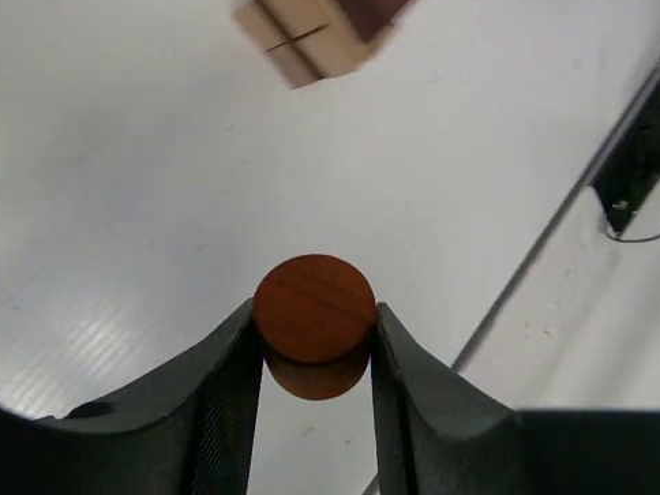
<question>Tell me the distance from the viewpoint to the spot at x=506, y=214. I need it in cm. Just the number.</question>
<answer>49.2</answer>
<question>How much is the distance from the spot at x=612, y=307 to the spot at x=363, y=394? I need it in cm. Just the number.</question>
<answer>35.3</answer>
<question>How far does the camera sit from the spot at x=513, y=102? I need it in cm. Just the number.</question>
<answer>48.3</answer>
